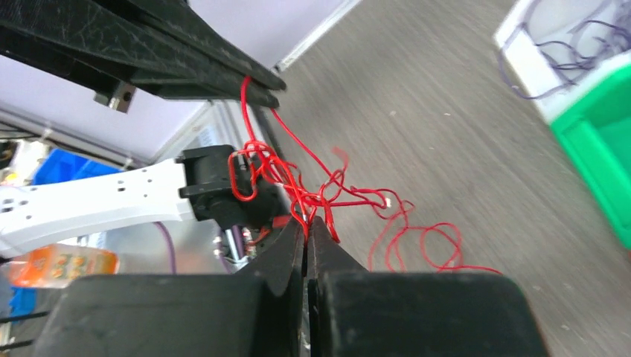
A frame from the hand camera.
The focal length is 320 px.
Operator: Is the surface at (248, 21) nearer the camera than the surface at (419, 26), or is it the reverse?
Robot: The surface at (419, 26)
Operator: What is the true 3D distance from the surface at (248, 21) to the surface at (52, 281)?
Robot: Approximately 57.3 centimeters
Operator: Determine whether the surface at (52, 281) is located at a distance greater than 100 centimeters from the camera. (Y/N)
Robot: N
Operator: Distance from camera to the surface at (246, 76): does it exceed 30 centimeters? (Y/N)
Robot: N
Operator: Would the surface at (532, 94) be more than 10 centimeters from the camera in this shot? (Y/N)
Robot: Y
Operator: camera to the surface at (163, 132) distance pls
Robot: Approximately 68.0 centimeters
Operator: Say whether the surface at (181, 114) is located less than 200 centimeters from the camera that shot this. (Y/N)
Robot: Y
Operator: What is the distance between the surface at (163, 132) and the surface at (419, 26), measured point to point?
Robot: Approximately 53.3 centimeters
